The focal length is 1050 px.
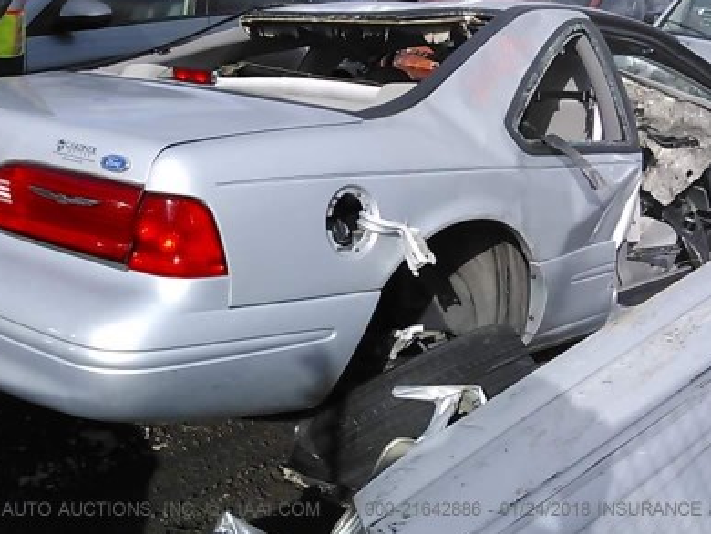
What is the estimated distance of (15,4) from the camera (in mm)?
4148

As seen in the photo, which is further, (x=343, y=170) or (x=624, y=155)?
(x=624, y=155)

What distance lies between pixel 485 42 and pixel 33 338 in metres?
1.63

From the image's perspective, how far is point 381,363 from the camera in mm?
3051

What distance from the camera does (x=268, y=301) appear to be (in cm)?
253

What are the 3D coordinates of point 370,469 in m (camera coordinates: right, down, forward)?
(0.04, 0.51, 2.64)

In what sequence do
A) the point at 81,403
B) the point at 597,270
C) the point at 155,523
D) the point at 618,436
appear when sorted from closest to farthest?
the point at 618,436
the point at 81,403
the point at 155,523
the point at 597,270

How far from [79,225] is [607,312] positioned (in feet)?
6.54

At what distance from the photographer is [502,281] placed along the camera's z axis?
10.8 feet

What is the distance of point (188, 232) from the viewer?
2.41 meters

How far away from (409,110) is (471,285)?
627mm

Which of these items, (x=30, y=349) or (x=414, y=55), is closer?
(x=30, y=349)

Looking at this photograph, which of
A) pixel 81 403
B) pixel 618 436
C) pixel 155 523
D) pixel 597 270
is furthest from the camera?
pixel 597 270

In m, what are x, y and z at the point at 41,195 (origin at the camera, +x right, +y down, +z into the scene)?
(-0.78, -0.18, 2.59)

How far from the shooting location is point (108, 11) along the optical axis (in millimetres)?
4879

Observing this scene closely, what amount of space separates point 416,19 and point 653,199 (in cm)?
156

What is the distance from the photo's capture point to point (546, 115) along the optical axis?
3757mm

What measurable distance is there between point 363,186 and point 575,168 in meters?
1.00

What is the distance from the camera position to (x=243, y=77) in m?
3.88

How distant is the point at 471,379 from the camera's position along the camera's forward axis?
269cm

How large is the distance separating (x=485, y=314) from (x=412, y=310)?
30cm

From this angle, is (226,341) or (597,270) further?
(597,270)

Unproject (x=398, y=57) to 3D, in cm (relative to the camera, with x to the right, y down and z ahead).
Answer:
(16, -79, 398)
